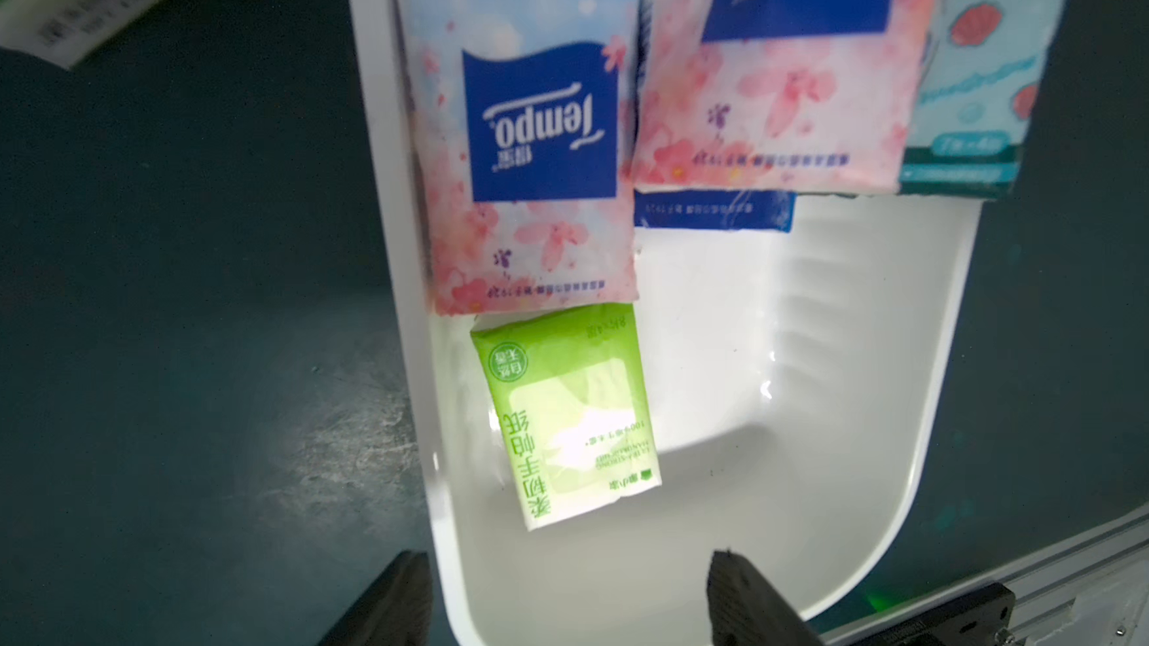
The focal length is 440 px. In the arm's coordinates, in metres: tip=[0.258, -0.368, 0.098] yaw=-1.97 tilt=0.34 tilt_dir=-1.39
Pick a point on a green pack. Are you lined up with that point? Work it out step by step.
Green pack: at (565, 413)
Going straight down, the gripper lands at: (529, 457)
Error right in the picture ≈ 0.012 m
Error up in the picture ≈ 0.013 m
Picture right, in the arm's axes = (cos(yaw), sin(yaw)) = (cos(-1.97), sin(-1.97)) = (-0.389, -0.921)
Picture up, in the arm's axes = (-sin(yaw), cos(yaw)) = (0.921, -0.389)
Move = error right × picture right + error up × picture up = 0.012 × (-0.389, -0.921) + 0.013 × (0.921, -0.389) = (0.007, -0.016) m
Target = tip + move = (0.258, -0.368) + (0.007, -0.016) = (0.265, -0.384) m
Distance to move = √(0.007² + (-0.016)²) = 0.017 m
Lined up (within 0.02 m)? 0.017 < 0.02, so yes
